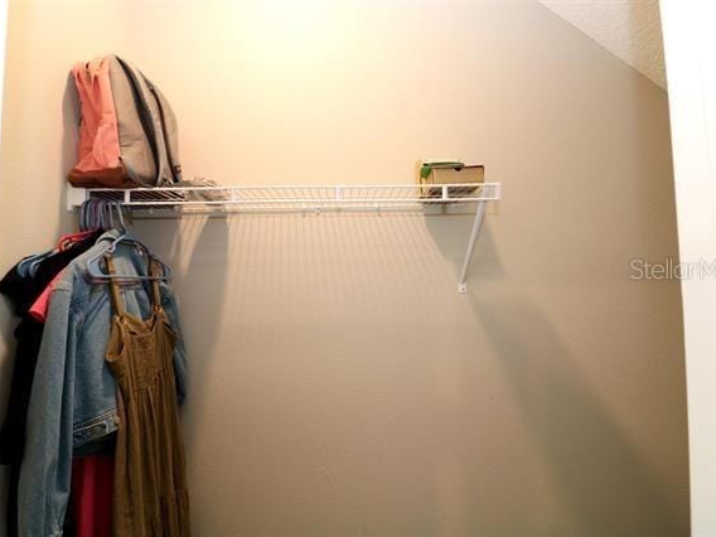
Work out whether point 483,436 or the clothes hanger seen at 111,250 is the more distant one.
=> Point 483,436.
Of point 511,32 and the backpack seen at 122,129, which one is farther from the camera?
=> Point 511,32.
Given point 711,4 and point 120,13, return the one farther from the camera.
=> Point 120,13.
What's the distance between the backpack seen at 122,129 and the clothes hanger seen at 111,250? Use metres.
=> ~0.39 m.
